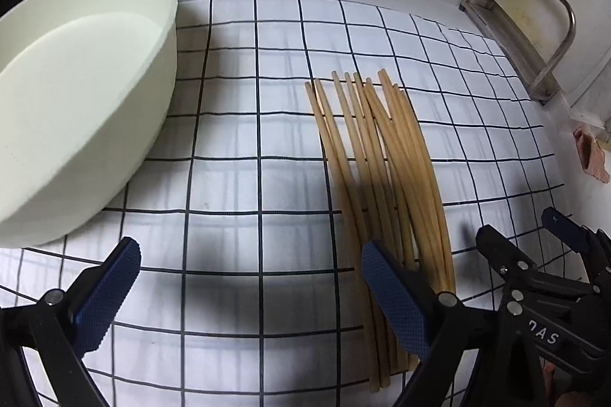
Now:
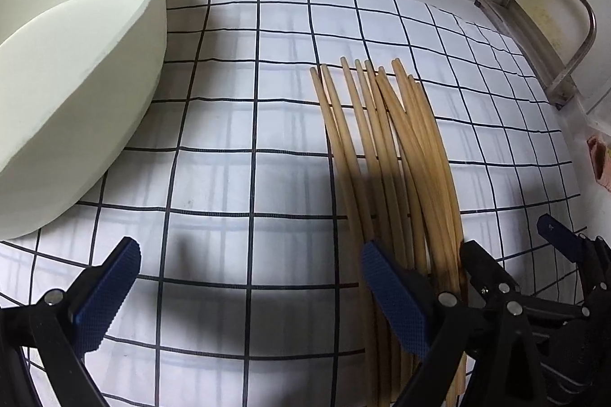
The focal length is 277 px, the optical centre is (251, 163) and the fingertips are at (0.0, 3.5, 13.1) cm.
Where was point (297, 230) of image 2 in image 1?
[299, 224]
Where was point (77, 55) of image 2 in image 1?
[93, 74]
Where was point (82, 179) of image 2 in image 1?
[108, 188]
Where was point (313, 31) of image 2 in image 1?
[306, 47]
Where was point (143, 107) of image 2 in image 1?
[161, 123]
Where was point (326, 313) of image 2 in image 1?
[328, 294]
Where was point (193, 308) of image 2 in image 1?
[212, 295]
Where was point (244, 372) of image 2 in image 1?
[260, 350]
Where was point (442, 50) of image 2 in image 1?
[425, 58]
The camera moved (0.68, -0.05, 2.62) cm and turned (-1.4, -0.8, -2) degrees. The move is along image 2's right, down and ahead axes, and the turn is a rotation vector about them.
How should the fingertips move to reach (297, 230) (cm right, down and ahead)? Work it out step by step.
In image 1: (299, 224)
Lens distortion: small
Corrected for the turn = (299, 224) rotated by (1.4, 0.8, 2) degrees = (301, 219)
Shift in y = 219 - 230 = -11 px
Pixels from centre = 219 - 163 = 56 px
Depth = (focal length · move down - pixels from centre · move ahead) / shift = (277 · (-0.05) - 56 · 2.62) / (-11) = (-13.85 - 146.72) / (-11) = -160.57 / (-11) = 14.6 cm
Right of the camera ≈ 2.5 cm
Down from the camera ≈ 3.7 cm
Offset = (right, down, depth) - fingertips = (2.5, 3.7, 14.6) - (0.0, 3.5, 13.1) = (2.5, 0.2, 1.5) cm
Between the fingers? maybe
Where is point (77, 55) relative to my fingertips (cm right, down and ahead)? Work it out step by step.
In image 1: (93, 74)
Lens distortion: too large to triangulate
Depth ≈ 17.9 cm
Right of the camera ≈ -14.1 cm
Down from the camera ≈ -8.7 cm
Offset = (right, down, depth) - fingertips = (-14.1, -8.7, 17.9) - (0.0, 3.5, 13.1) = (-14.1, -12.2, 4.8) cm
Between the fingers? no
